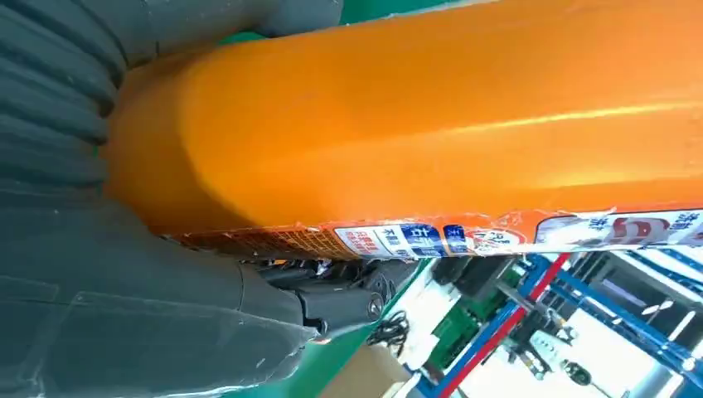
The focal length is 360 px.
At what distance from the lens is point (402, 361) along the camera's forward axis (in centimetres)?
91.4

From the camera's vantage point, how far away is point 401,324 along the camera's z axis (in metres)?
0.84

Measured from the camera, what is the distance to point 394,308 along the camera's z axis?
0.83 metres
